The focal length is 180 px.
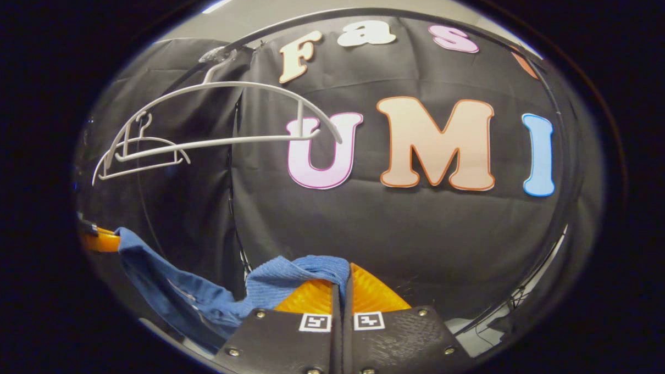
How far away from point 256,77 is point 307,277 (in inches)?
42.94

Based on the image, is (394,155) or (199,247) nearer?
(394,155)

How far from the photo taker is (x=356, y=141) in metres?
0.537

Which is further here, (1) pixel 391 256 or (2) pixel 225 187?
(2) pixel 225 187

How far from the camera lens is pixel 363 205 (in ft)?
1.765

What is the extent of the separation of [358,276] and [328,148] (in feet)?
1.689

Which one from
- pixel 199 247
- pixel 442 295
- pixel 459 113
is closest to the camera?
pixel 459 113

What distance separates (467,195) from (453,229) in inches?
4.75

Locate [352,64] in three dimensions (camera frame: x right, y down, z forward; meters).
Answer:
(0.066, -0.517, 0.496)

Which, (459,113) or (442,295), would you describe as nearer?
(459,113)

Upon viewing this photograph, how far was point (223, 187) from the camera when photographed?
0.747 metres

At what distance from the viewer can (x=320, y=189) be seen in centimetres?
59.7

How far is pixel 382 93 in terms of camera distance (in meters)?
0.467

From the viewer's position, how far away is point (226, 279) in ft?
2.565

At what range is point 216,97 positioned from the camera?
0.626 meters

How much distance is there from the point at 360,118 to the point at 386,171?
0.207m

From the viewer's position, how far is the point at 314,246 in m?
0.621

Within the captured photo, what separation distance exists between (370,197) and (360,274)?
0.424 metres

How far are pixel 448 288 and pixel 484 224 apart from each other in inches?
11.06

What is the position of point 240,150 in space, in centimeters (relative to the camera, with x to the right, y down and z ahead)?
(-44.3, -20.0, 74.6)

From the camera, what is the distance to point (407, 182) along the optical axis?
47.6 centimetres

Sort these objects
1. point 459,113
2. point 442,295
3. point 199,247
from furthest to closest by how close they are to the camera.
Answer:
point 199,247
point 442,295
point 459,113

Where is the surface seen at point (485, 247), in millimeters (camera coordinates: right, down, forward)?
(468, 206, 352)
